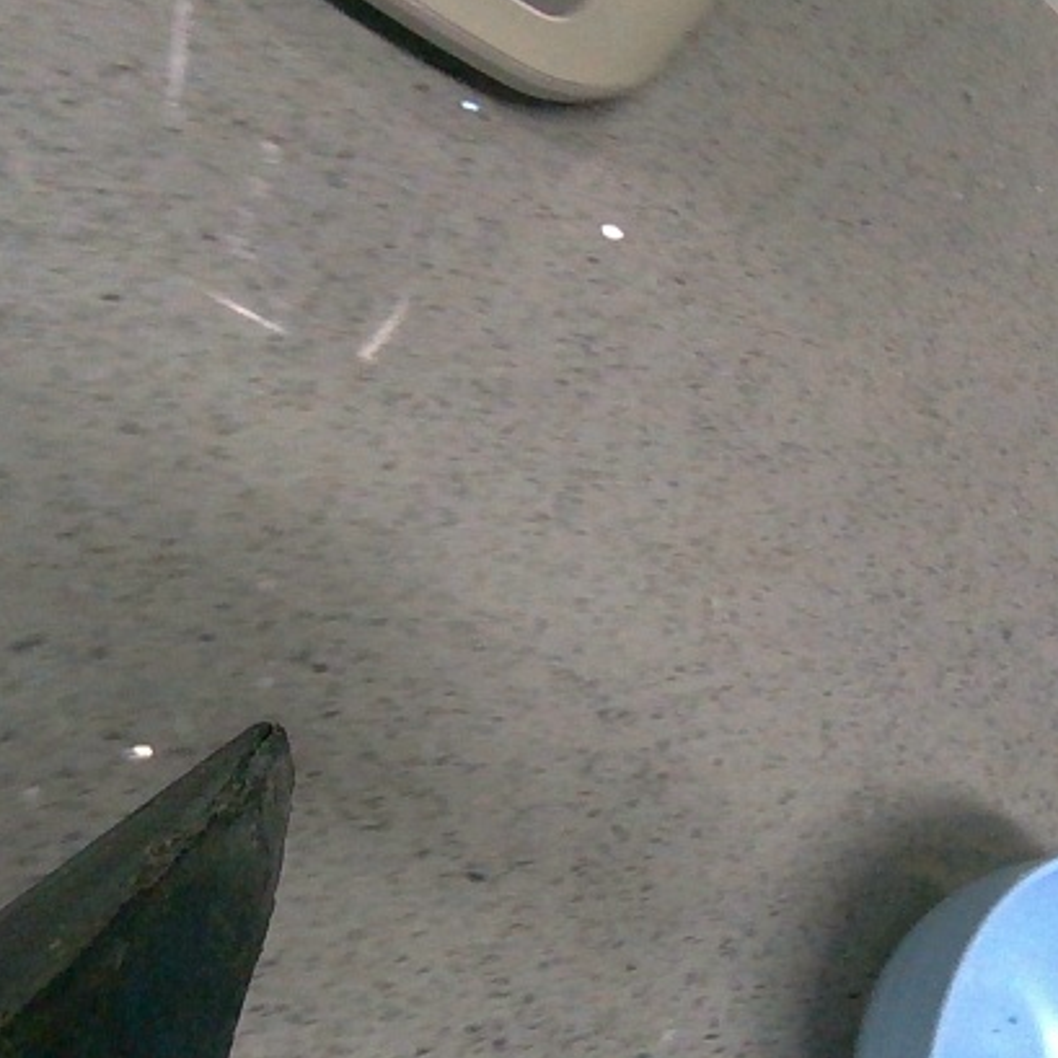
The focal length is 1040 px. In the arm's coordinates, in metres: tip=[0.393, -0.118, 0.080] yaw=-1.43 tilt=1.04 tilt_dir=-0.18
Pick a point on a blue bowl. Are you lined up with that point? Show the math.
Blue bowl: pixel (1033, 1054)
Spot straight below the gripper: (304, 934)
Gap right in the image ≈ 0.217 m
Gap up in the image ≈ -0.021 m
Image right, in the arm's axes = (cos(yaw), sin(yaw)) = (cos(-1.43), sin(-1.43)) = (0.140, -0.990)
Image up, in the arm's axes = (-sin(yaw), cos(yaw)) = (0.990, 0.140)
Move = gap right × image right + gap up × image up = 0.217 × (0.140, -0.990) + (-0.021) × (0.990, 0.140) = (0.010, -0.218) m
Goal = tip + move = (0.393, -0.118) + (0.010, -0.218) = (0.403, -0.336) m
Distance to move = √(0.010² + (-0.218)²) = 0.218 m
Lined up (within 0.02 m)? 0.218 ≥ 0.02, so no
